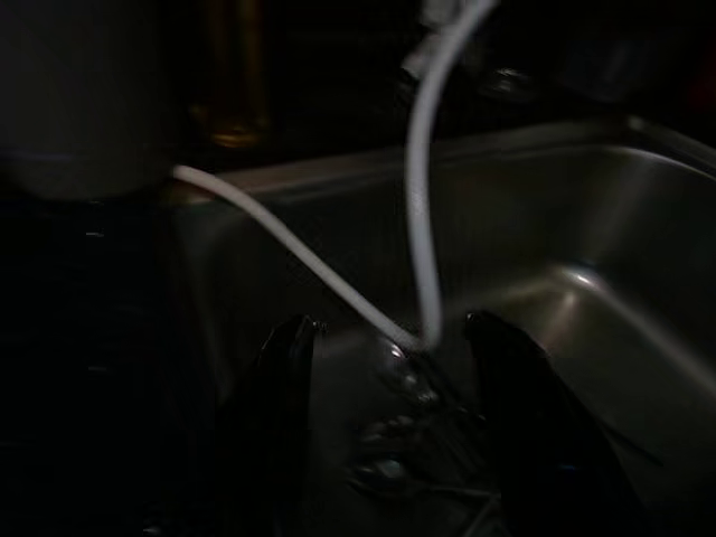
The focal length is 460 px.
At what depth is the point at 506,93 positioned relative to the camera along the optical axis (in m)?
0.497

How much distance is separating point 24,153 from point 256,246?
168mm

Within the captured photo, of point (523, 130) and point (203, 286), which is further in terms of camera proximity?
point (523, 130)

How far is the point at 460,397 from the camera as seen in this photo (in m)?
0.482

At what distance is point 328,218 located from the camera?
41.2 centimetres

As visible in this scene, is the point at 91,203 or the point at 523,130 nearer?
the point at 91,203

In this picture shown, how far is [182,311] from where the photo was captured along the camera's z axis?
0.249 meters

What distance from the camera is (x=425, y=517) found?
0.382 meters

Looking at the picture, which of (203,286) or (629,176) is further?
(629,176)

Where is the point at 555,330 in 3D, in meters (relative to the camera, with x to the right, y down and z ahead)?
(0.239, 0.077, 0.557)

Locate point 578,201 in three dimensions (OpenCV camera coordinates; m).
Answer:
(0.259, -0.079, 0.538)

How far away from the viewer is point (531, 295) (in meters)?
0.583

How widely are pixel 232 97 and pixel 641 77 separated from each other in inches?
18.05

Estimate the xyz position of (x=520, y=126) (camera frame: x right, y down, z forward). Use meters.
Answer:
(0.169, -0.149, 0.477)

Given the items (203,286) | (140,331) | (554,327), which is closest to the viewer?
(140,331)

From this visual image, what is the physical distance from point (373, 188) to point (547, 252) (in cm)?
28.8

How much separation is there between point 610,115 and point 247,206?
0.428 m

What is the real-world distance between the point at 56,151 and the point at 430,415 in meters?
0.388

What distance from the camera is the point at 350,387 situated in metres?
0.475

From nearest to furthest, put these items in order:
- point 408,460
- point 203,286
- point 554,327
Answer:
point 203,286, point 408,460, point 554,327

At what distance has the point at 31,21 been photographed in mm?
239

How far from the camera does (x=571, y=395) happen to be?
0.256 ft

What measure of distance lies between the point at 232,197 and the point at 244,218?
1.9 cm
